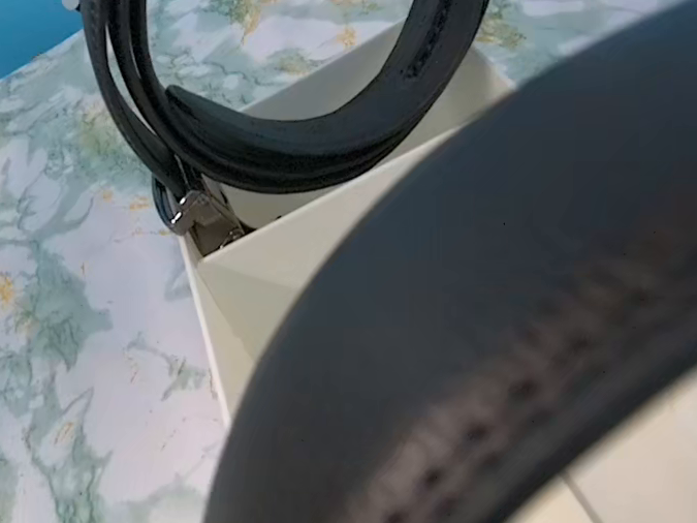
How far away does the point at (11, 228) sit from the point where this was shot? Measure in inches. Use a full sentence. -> The point at (11, 228) sits 15.8in from the camera.
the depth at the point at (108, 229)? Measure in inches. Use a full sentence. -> The scene depth at the point at (108, 229) is 14.7in.
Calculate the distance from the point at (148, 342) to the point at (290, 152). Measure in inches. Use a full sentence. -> distance from the point at (148, 342) to the point at (290, 152) is roughly 4.7in
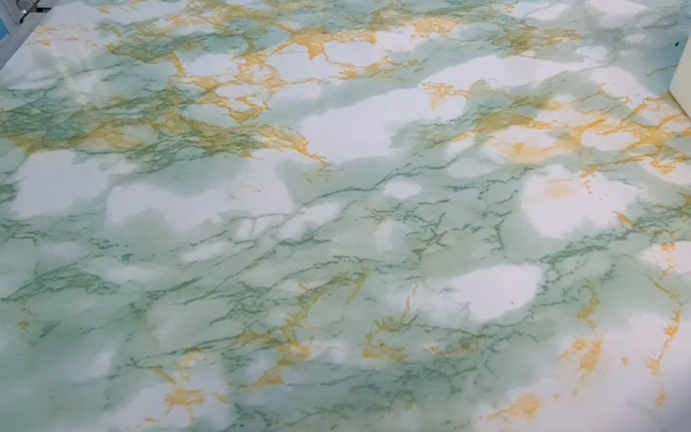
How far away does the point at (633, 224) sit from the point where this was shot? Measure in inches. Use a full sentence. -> The point at (633, 224) sits 9.0in from the camera.
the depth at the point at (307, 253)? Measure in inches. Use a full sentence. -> The scene depth at the point at (307, 253) is 9.4in.
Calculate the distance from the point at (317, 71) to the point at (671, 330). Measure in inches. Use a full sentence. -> distance from the point at (317, 71) to the point at (671, 330) is roughly 9.1in
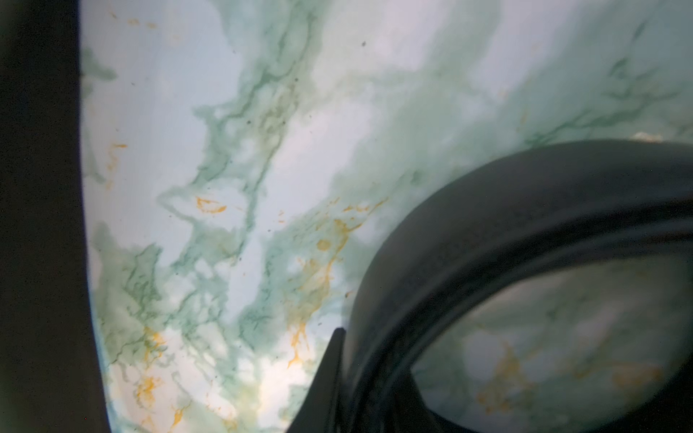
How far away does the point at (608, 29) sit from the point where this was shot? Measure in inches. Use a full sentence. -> The point at (608, 29) sits 2.2in from the camera.
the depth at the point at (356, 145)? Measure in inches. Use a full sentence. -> The scene depth at the point at (356, 145) is 2.9in.
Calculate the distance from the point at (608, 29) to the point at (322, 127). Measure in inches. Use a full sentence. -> distance from the point at (608, 29) to the point at (322, 127) is roughly 2.9in
